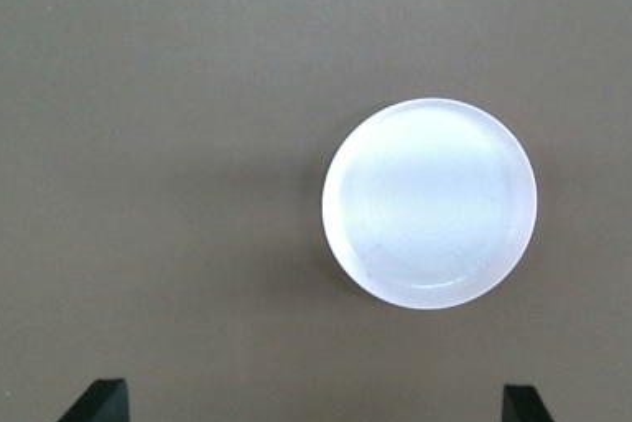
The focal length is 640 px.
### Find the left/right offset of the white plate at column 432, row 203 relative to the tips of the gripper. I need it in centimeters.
7.6 centimeters to the right, approximately.

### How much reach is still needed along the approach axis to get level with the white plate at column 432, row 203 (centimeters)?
40.1 centimeters in the pointing direction.

